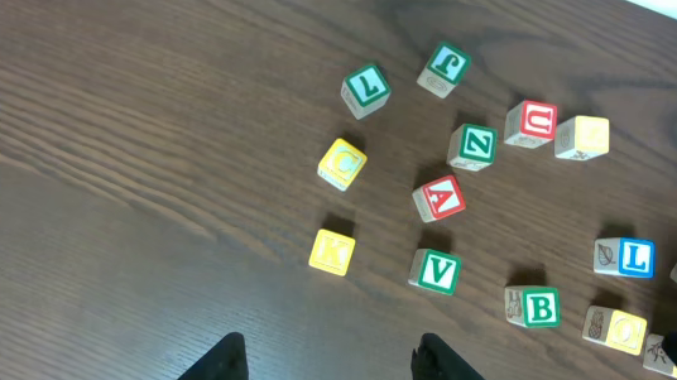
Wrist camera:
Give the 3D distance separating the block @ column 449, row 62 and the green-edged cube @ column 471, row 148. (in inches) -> 3 inches
